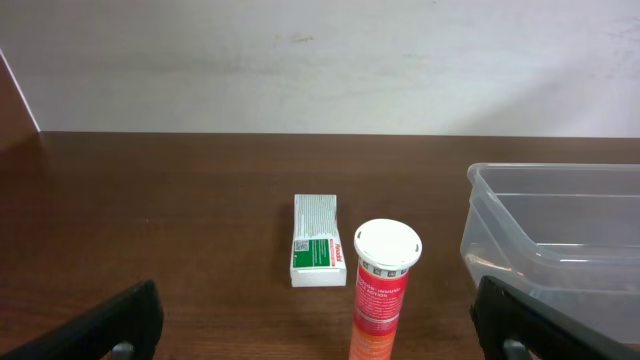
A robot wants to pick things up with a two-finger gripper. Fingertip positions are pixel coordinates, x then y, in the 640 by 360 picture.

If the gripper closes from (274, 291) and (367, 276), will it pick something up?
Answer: No

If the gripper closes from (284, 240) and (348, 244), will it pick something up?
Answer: Yes

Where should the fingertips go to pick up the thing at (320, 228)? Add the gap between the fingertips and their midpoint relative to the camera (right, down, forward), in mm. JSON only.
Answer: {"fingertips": [[284, 243], [346, 241]], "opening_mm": 66, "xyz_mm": [-5, 67, 352]}

